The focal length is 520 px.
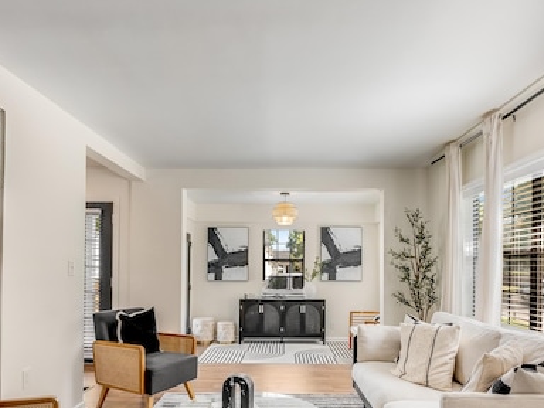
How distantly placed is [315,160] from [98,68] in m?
3.34

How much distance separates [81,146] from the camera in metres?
4.56

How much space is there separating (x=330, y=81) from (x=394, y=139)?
1.86m

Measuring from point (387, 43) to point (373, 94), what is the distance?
88 centimetres

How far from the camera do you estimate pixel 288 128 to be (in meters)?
4.68

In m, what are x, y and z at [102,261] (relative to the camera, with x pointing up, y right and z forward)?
(-0.74, -2.16, 6.71)

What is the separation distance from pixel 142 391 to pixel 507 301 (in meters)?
3.06

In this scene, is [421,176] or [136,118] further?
[421,176]

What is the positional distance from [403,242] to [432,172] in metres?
0.96

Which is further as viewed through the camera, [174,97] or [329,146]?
[329,146]

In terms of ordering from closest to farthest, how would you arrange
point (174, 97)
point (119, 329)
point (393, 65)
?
1. point (393, 65)
2. point (174, 97)
3. point (119, 329)

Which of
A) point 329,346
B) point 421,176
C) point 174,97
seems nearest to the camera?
point 174,97

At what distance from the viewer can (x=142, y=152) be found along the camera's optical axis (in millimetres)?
5759

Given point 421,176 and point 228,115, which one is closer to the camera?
point 228,115

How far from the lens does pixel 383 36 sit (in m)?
2.77

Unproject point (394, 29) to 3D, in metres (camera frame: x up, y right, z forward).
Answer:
(0.90, 0.63, 2.68)

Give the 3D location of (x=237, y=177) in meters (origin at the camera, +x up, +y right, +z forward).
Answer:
(0.33, -0.44, 6.71)

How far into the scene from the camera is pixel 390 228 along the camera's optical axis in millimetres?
6579

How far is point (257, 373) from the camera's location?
19.6 feet

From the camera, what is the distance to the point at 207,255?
30.1 feet

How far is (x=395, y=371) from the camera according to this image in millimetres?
3740

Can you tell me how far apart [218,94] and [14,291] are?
186cm

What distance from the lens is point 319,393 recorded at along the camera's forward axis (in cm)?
496
